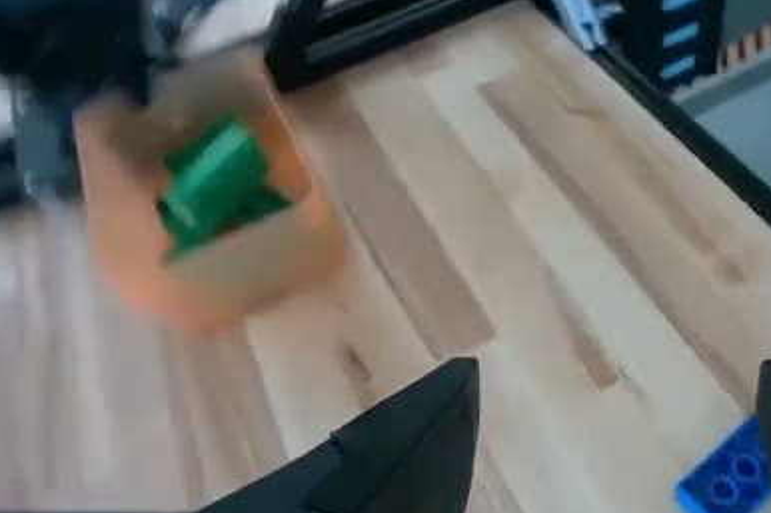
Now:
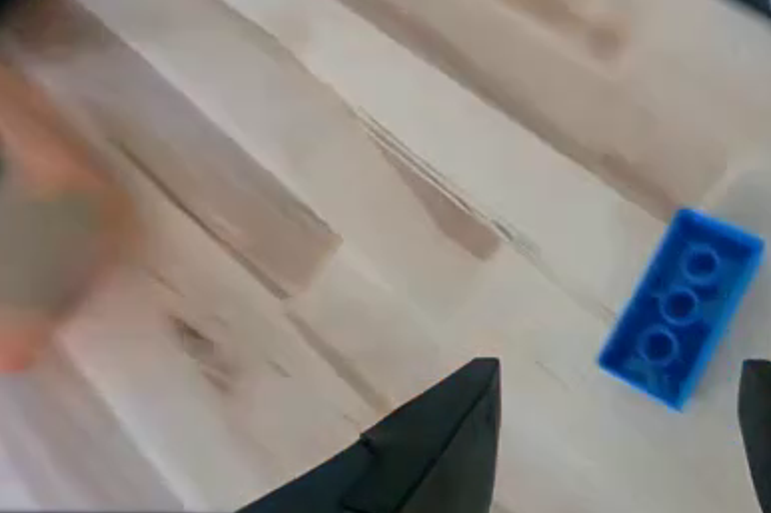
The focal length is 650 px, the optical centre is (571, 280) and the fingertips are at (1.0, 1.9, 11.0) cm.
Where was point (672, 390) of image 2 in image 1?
out of view
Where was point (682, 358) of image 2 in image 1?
[739, 505]
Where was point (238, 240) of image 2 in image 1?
[416, 307]
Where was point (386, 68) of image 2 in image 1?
[568, 231]
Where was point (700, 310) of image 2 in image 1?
[761, 477]
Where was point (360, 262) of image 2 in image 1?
[505, 355]
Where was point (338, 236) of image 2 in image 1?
[494, 332]
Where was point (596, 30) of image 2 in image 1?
[727, 263]
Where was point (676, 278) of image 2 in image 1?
[748, 449]
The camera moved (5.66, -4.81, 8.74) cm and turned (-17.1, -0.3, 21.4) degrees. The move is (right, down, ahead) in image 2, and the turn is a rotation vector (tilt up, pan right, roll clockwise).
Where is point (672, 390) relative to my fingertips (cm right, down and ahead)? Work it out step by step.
Same point in image 1: out of view, so can't triangulate
Depth ≈ 22.0 cm
Right of the camera = (x − centre x) × depth ÷ focal length = (672 − 571) × 22.0 ÷ 650 = 3.4 cm
Down from the camera = (y − centre y) × depth ÷ focal length = (390 − 280) × 22.0 ÷ 650 = 3.7 cm
From the fingertips = (right, down, depth) − fingertips = (3.4, 3.7, 22.0) − (1.0, 1.9, 11.0) = (2.4, 1.8, 11.0) cm
Between the fingers? no
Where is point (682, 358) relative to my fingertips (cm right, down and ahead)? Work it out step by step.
Same point in image 1: (739, 505)
Lens distortion: small
Corrected for the turn = (739, 505) rotated by (17.1, 0.3, -21.4) degrees = (768, 234)
Shift in y = 234 − 358 = -124 px
Pixels from centre = 234 − 280 = -46 px
Depth = (focal length × move down − pixels from centre × move ahead) ÷ shift = (650 × (-4.81) − (-46) × 8.74) ÷ (-124) = (-3126.5 − (-402.04)) ÷ (-124) = -2724.46 ÷ (-124) = 22.0 cm
Right of the camera = (x − centre x) × depth ÷ focal length = (682 − 571) × 22.0 ÷ 650 = 3.8 cm
Down from the camera = (y − centre y) × depth ÷ focal length = (358 − 280) × 22.0 ÷ 650 = 2.6 cm
From the fingertips = (right, down, depth) − fingertips = (3.8, 2.6, 22.0) − (1.0, 1.9, 11.0) = (2.8, 0.7, 11.0) cm
Between the fingers? no
